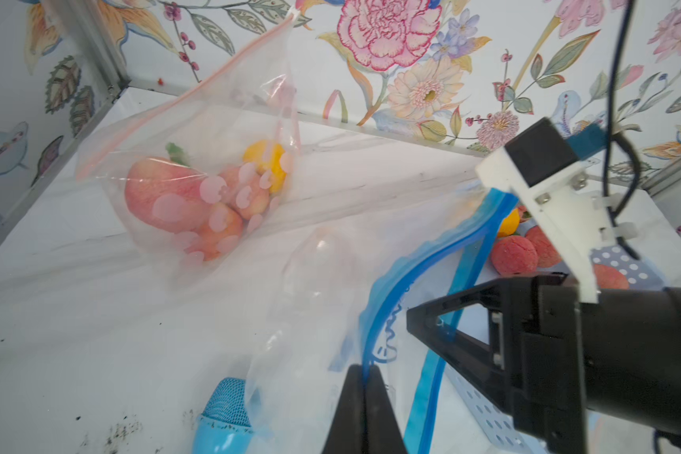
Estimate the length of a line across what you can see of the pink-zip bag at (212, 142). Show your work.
True size ≈ 15.7 cm
Opposite edges: (183, 94), (262, 224)
Apparent size = √((262 − 183)² + (224 − 94)²) = 152 px
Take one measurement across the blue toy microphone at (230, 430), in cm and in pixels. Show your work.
True size ≈ 4.2 cm
Opposite edges: (199, 423), (252, 436)
Apparent size = √((252 − 199)² + (436 − 423)²) = 55 px
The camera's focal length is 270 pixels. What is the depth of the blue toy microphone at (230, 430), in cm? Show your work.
Depth = focal length × true size / apparent size = 270 × 4.2 / 55 = 20.6 cm
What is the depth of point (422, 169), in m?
0.487
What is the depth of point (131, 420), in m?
0.232
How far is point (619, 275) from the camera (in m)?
0.376
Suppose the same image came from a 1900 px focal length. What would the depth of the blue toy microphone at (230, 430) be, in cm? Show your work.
Depth = focal length × true size / apparent size = 1900 × 4.2 / 55 = 145.1 cm
